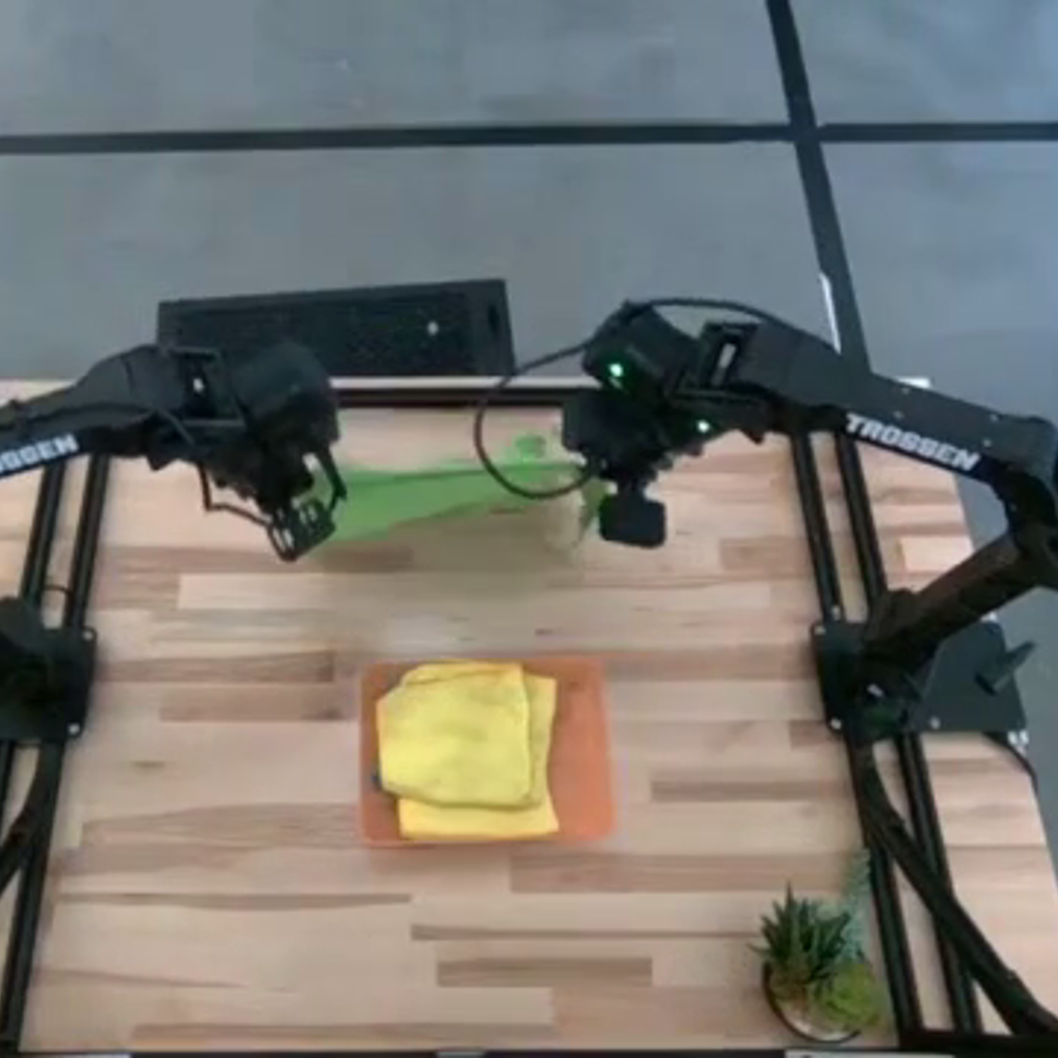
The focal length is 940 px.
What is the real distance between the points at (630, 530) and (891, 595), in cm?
29.7
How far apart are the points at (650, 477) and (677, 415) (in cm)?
10.3
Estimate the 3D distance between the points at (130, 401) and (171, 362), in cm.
4.4
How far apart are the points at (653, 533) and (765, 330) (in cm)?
20.5
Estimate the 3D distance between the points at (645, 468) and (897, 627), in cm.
29.2
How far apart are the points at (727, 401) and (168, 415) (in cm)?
40.6
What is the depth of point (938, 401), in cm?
66.4
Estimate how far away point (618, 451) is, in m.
0.805
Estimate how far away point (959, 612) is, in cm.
81.8
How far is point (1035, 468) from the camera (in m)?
0.635
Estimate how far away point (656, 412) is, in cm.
77.7
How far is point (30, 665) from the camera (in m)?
0.915
